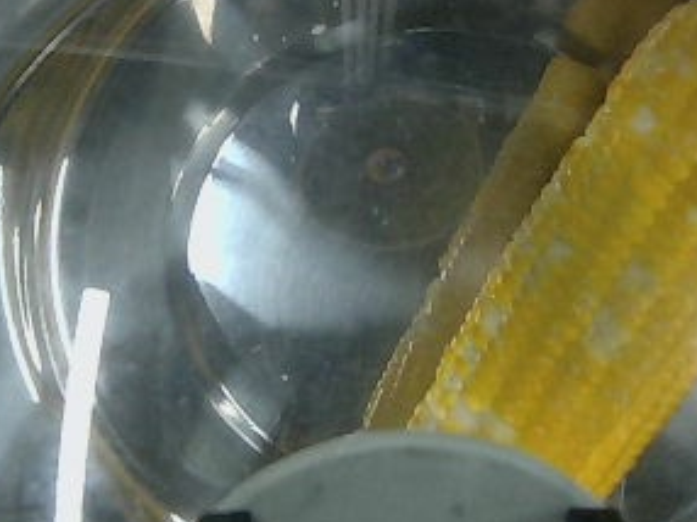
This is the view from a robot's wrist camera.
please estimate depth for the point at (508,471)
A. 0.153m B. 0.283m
A. 0.153m
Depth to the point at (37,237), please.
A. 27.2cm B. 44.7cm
A. 27.2cm
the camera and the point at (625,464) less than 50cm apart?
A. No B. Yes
B. Yes
